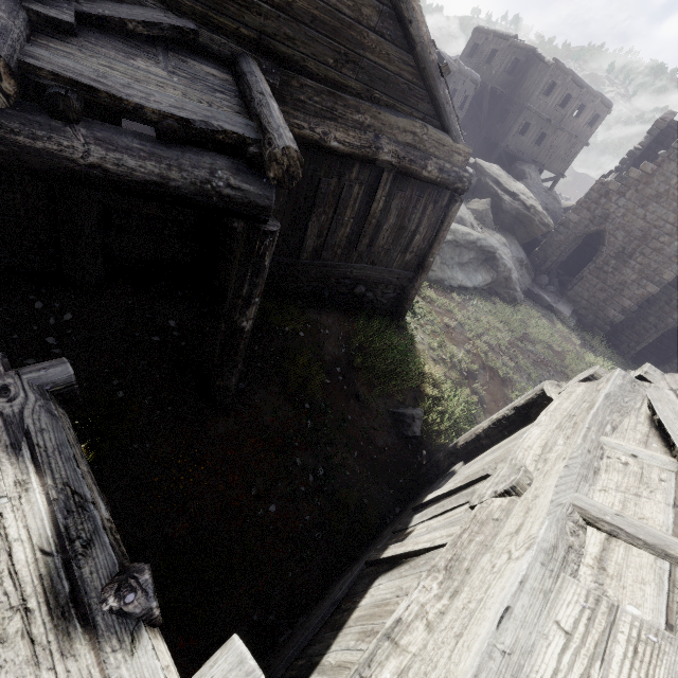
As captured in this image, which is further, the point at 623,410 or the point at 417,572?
the point at 623,410

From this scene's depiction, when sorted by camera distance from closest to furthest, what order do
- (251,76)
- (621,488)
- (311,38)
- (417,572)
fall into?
(621,488)
(417,572)
(251,76)
(311,38)

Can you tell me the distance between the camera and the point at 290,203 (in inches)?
242

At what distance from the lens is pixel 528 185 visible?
24656mm

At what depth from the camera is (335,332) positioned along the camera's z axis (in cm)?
767

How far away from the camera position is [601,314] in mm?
19516

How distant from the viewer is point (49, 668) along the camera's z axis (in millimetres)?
1016

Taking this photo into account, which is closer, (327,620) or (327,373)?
(327,620)

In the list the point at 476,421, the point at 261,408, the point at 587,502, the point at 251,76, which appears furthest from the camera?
the point at 476,421

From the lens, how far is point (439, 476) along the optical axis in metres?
6.38

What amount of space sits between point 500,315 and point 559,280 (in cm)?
1098

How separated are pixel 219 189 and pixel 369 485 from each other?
540 cm

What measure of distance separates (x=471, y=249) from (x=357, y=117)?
11.1 m

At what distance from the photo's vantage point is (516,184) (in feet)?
69.3

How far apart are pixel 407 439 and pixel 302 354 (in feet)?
9.73

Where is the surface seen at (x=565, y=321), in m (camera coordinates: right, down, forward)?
(12.40, -0.96, 18.58)

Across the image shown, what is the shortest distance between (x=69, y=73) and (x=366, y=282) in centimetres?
619

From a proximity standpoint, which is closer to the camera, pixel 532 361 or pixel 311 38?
pixel 311 38

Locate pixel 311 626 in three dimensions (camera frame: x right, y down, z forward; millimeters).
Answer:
(-279, 2966, 3496)

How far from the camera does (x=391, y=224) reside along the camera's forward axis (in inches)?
283

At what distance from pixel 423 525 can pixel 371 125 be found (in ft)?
19.8

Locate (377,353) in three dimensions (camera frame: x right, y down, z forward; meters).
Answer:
(0.86, 0.32, 7.57)

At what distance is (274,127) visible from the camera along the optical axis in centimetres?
354
